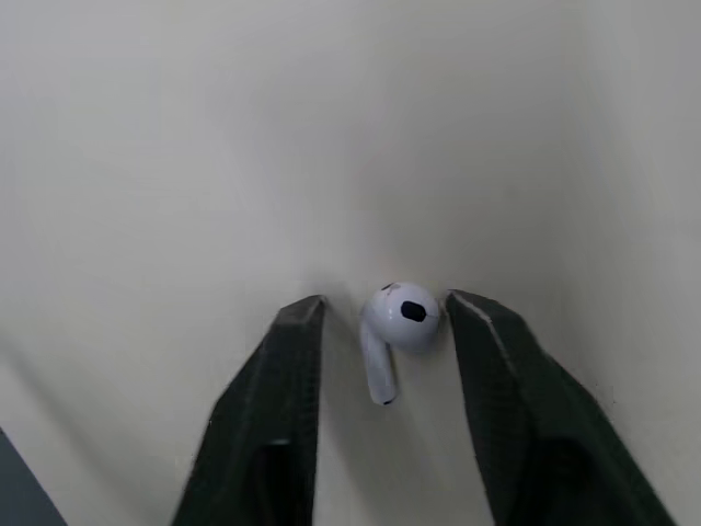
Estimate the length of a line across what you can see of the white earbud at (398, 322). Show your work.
Real span ≈ 2.3 cm
Edges: (367, 371), (420, 288)
Apparent span = √((420 − 367)² + (371 − 288)²) = 98 px
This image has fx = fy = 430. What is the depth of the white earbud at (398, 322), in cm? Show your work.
Depth = focal length × real span ÷ apparent span = 430 × 2.3 ÷ 98 = 10.1 cm
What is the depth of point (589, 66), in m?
0.080
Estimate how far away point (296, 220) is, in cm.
10.2
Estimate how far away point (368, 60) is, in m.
0.087
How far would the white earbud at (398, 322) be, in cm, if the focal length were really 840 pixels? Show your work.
Depth = focal length × real span ÷ apparent span = 840 × 2.3 ÷ 98 = 19.7 cm
